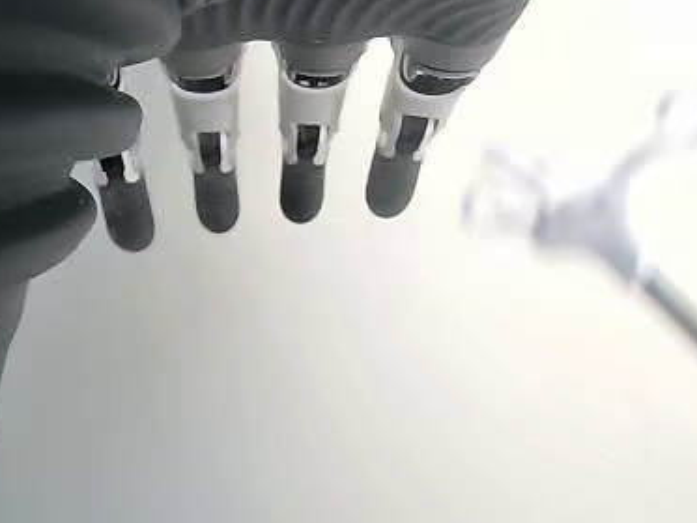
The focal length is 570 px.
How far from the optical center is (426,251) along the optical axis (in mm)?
437

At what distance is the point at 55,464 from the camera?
36.9cm

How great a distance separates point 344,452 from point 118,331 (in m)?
0.183

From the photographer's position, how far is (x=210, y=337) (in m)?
0.404

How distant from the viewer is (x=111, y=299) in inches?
15.94

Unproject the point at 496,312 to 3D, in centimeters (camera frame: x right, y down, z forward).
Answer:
(10.2, 3.8, 42.9)

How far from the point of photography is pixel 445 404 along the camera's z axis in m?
0.408

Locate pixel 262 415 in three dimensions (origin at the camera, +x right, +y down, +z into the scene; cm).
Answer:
(-6.0, 10.8, 39.3)

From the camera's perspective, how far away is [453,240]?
441 millimetres

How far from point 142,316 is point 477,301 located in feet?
0.793

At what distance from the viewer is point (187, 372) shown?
396mm

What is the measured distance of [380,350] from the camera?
414mm

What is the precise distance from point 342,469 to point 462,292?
152 mm

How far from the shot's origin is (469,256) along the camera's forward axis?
439 mm

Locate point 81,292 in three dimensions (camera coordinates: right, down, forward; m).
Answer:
(-0.198, 0.023, 0.404)
